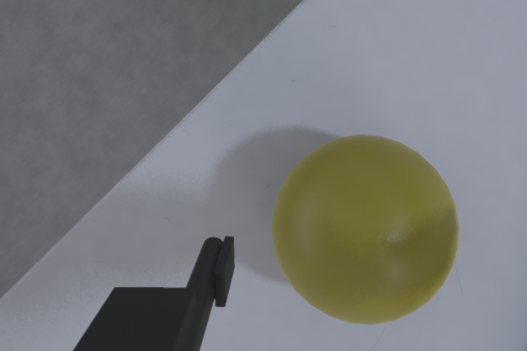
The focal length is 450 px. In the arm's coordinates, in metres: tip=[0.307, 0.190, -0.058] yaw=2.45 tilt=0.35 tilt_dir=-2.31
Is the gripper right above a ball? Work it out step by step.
Ball: pixel (365, 229)
Spot straight below the gripper: (388, 240)
Error right in the picture: about -0.007 m
Error up in the picture: about 0.003 m
Picture right, in the arm's axes = (cos(yaw), sin(yaw)) = (cos(2.45), sin(2.45)) = (-0.770, 0.638)
Picture up, in the arm's axes = (-sin(yaw), cos(yaw)) = (-0.638, -0.770)
Move = error right * picture right + error up * picture up = -0.007 * (-0.770, 0.638) + 0.003 * (-0.638, -0.770) = (0.003, -0.007) m
Goal = tip + move = (0.307, 0.190) + (0.003, -0.007) = (0.310, 0.183) m
Distance to move = sqrt(0.003^2 + (-0.007)^2) = 0.008 m
Lined up (within 0.02 m)? 0.008 < 0.02, so yes
